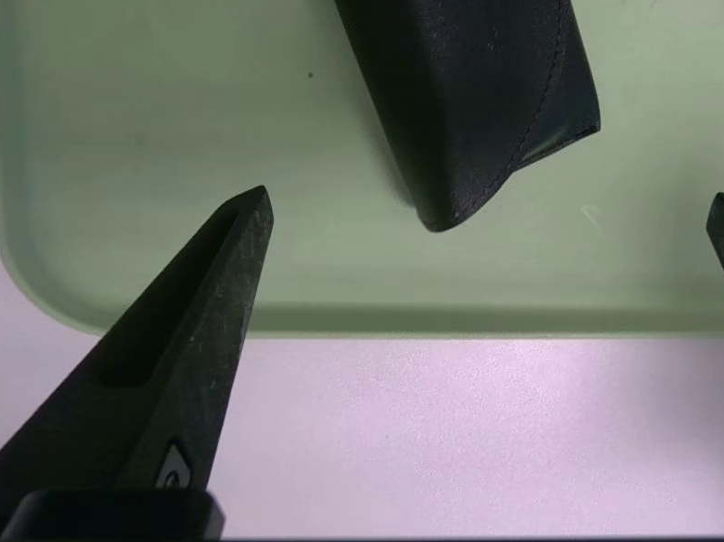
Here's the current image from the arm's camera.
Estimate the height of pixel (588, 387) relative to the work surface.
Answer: 0.0 cm
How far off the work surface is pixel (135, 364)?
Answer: 12.4 cm
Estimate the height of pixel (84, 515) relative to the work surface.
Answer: 14.7 cm
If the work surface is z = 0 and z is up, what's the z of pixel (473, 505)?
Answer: 0.0 cm
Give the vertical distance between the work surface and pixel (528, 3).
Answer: 3.7 cm
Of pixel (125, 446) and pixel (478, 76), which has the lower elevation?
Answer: pixel (478, 76)
